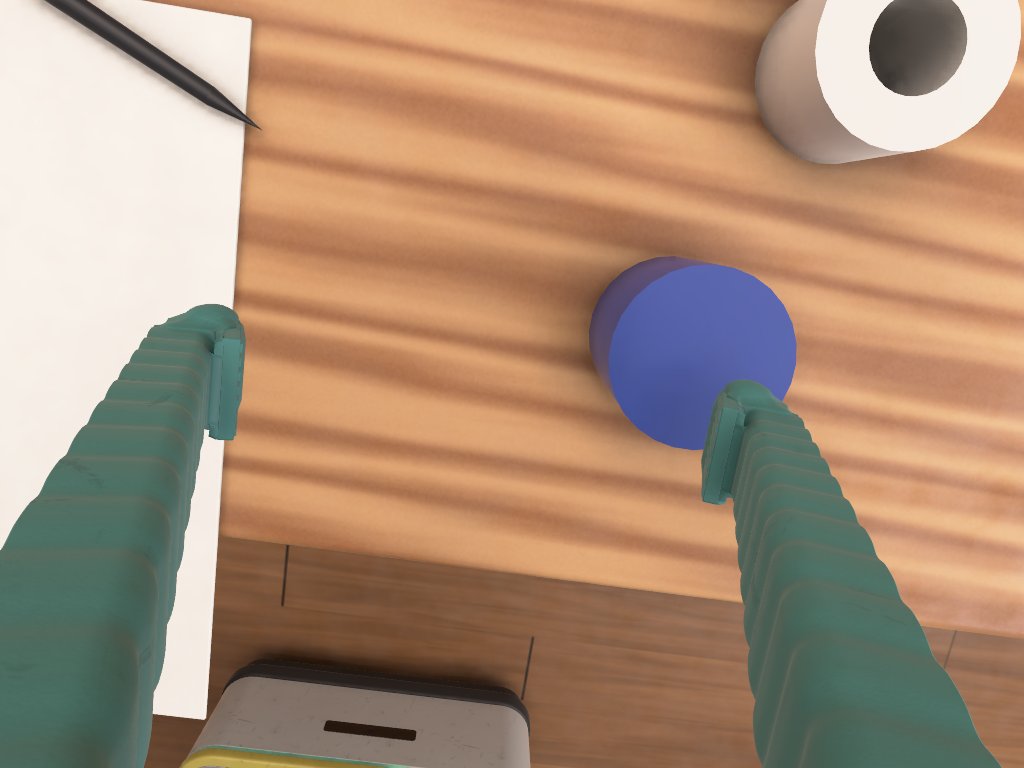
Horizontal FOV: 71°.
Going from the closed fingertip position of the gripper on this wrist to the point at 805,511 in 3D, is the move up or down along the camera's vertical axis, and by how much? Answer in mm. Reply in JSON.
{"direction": "down", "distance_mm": 25}

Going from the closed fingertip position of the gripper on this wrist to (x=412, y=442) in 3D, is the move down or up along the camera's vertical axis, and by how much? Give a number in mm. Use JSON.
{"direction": "down", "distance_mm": 29}

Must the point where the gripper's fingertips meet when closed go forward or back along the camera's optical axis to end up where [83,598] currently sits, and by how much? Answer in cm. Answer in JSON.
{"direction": "back", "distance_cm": 21.0}

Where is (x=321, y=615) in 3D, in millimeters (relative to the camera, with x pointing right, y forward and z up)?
(-335, 1266, -407)

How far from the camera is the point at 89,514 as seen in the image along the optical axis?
0.114 meters

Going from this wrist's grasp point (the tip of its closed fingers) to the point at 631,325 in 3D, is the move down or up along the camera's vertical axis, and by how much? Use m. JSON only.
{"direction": "up", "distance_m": 0.033}

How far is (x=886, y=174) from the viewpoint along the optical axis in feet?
1.306

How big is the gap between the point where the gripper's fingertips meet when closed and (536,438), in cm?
13.1

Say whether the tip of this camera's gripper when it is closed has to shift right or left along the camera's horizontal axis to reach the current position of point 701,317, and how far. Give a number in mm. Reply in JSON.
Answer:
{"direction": "right", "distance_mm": 102}

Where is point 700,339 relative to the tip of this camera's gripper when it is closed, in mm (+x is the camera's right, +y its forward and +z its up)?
(102, 38, 27)

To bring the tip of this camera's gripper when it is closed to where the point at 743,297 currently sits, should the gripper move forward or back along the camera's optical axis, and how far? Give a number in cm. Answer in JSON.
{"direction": "forward", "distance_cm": 3.4}

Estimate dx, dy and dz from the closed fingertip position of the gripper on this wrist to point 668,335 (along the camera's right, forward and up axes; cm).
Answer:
(8.7, 3.7, 2.9)

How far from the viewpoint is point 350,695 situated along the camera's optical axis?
1.171 metres

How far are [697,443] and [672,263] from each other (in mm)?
90

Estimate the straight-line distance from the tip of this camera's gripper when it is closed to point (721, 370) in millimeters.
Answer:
121

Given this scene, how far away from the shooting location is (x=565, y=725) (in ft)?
4.352

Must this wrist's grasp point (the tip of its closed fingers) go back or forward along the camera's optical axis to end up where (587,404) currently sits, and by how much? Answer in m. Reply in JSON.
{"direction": "forward", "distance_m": 0.121}

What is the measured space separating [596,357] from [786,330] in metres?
0.097

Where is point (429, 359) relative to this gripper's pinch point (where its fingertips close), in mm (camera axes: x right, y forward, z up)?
(-35, 113, 20)

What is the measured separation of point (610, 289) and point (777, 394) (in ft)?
0.345
